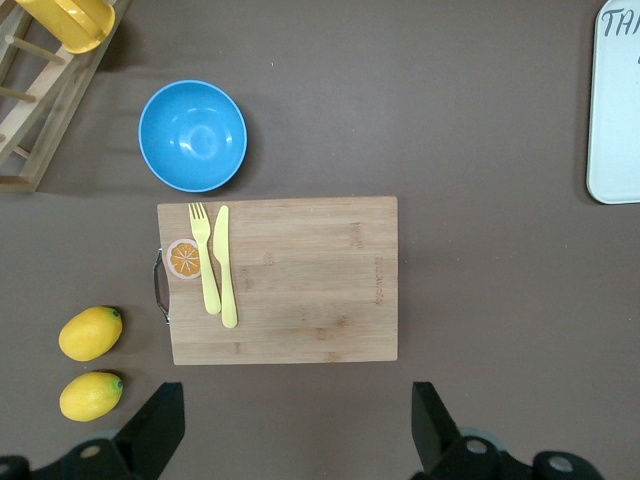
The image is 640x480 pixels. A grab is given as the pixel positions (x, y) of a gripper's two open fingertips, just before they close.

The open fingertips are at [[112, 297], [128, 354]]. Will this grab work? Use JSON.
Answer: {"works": false, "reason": "slips"}

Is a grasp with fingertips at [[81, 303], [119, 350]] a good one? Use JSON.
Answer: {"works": true}

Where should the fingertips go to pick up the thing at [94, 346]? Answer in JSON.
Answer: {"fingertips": [[76, 307], [113, 355]]}

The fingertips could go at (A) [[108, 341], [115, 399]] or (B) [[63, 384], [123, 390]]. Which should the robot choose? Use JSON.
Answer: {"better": "B", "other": "finger_hits_object"}

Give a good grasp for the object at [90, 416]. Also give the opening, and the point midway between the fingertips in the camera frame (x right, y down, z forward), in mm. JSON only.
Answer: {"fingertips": [[72, 371], [116, 413]], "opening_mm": 88, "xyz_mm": [-335, 217, 561]}

